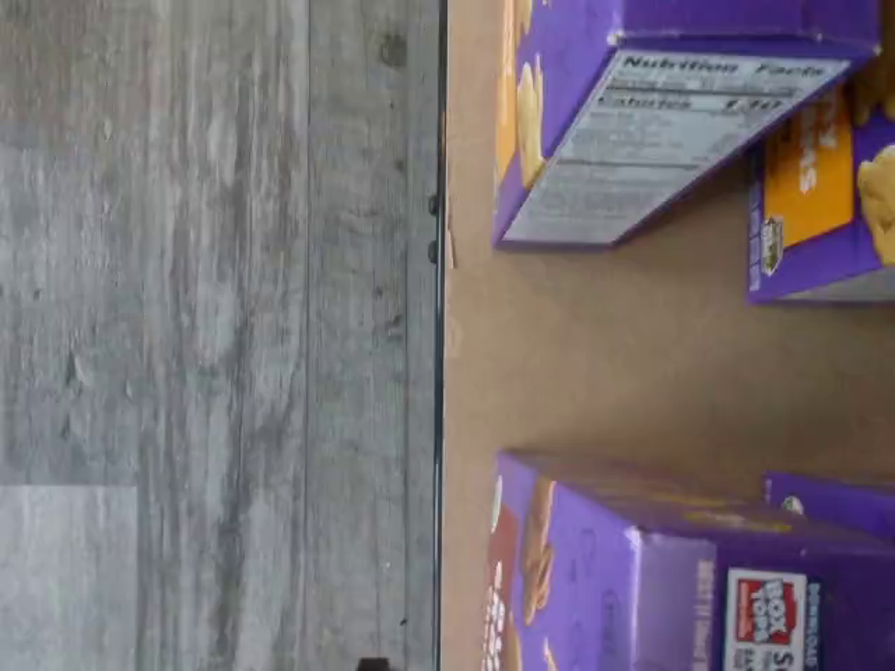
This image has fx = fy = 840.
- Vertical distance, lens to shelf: 0.336m
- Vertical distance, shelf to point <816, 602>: 0.202m
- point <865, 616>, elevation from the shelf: 0.201m
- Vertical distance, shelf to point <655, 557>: 0.202m
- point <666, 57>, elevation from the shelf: 0.194m
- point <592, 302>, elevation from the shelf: 0.000m
